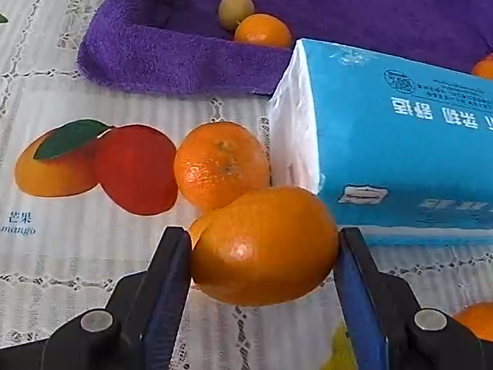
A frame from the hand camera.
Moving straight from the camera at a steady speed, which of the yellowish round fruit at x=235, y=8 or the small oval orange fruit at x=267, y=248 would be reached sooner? the small oval orange fruit
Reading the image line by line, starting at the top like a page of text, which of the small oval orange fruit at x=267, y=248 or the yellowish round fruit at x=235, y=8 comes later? the small oval orange fruit
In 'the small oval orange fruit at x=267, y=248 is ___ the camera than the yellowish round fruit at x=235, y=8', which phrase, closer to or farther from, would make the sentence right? closer to
